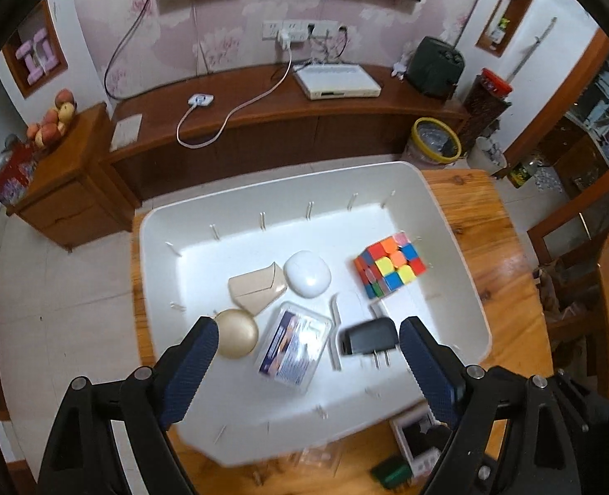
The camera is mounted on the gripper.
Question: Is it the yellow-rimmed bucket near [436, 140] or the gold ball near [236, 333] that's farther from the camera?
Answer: the yellow-rimmed bucket

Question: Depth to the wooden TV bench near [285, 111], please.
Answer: 80.4 centimeters

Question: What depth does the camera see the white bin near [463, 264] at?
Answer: 23.1 centimeters

